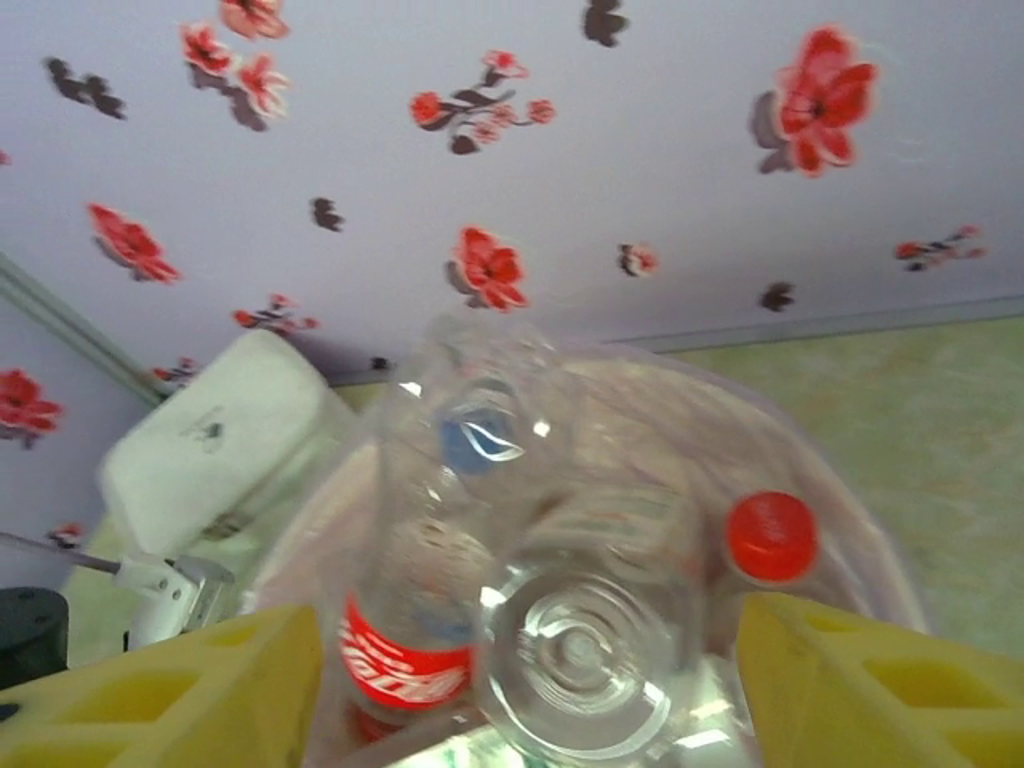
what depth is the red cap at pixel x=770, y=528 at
It's 21.8 cm away.
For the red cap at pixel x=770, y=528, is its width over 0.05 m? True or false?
false
